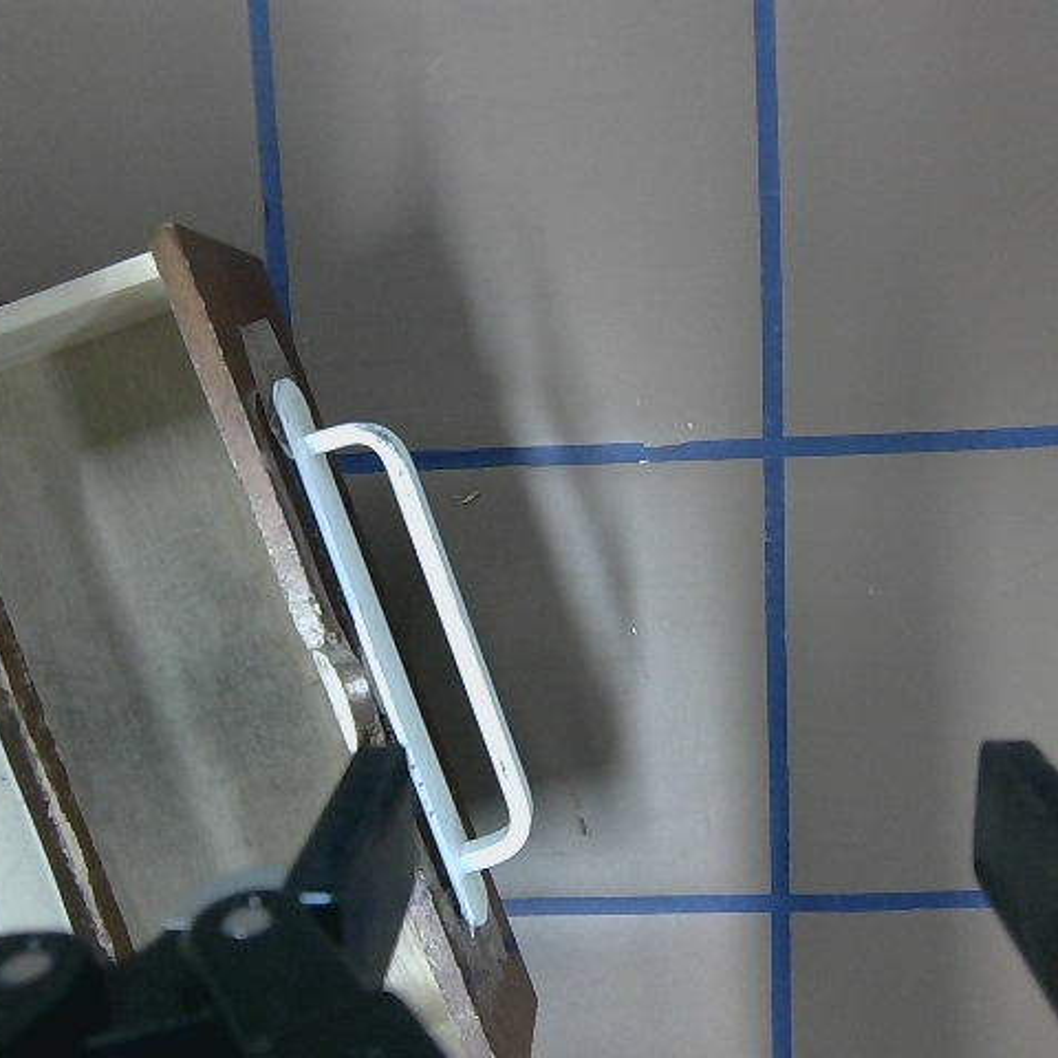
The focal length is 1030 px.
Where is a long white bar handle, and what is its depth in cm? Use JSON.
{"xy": [466, 858], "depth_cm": 37.7}
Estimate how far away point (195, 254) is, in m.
0.335
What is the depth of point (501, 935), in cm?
41.1
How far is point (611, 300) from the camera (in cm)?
49.7
